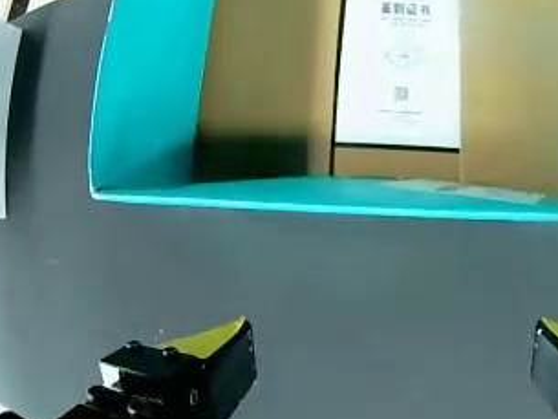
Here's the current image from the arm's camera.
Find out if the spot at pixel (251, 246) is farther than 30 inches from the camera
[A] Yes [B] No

[B] No

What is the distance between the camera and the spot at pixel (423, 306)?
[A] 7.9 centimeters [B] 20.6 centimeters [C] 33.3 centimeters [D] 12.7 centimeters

[C] 33.3 centimeters

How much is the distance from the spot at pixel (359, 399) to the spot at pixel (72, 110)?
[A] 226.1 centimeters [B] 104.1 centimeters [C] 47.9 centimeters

[C] 47.9 centimeters

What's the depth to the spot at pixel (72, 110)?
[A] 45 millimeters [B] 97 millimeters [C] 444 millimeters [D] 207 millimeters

[C] 444 millimeters

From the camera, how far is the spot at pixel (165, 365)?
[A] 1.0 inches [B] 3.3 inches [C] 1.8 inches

[B] 3.3 inches

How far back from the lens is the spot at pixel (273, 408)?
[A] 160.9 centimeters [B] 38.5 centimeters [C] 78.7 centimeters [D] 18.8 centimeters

[B] 38.5 centimeters

